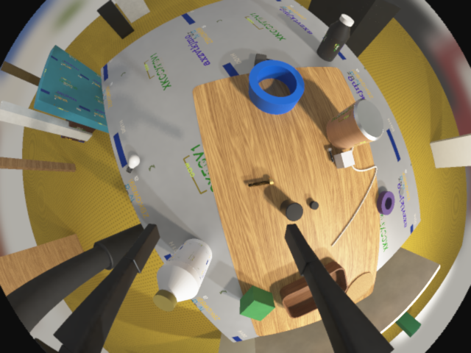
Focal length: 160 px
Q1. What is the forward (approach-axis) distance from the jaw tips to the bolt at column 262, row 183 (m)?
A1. around 0.172 metres

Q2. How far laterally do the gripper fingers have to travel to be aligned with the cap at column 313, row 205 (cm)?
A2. right 16.8 centimetres

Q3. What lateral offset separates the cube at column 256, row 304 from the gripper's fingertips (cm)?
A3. right 5.5 centimetres

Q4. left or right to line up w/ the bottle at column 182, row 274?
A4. left

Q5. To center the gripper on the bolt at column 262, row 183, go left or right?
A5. right

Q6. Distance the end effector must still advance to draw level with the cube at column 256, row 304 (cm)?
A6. around 5.7 centimetres

